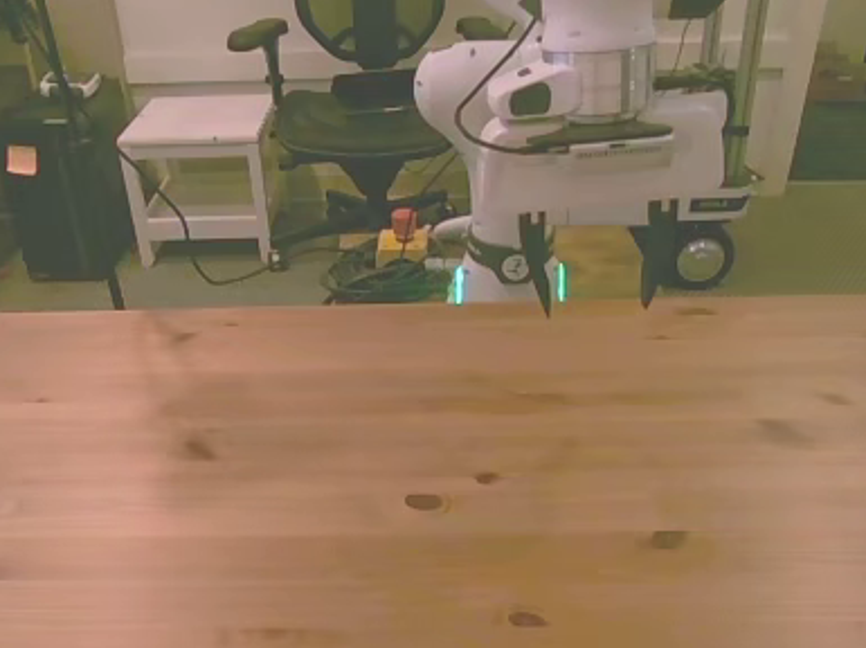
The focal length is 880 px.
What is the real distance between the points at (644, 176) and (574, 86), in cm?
10.2
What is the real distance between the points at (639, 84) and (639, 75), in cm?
0.7
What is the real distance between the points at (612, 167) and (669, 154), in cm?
4.5
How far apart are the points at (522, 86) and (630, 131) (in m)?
0.097
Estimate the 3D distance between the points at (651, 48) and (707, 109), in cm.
7.2
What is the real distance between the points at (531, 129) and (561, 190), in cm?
5.9
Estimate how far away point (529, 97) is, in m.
0.672
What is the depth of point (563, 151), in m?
0.708
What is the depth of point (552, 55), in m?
0.670
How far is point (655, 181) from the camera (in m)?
0.715
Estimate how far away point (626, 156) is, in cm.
70.7
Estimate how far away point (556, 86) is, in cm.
66.5
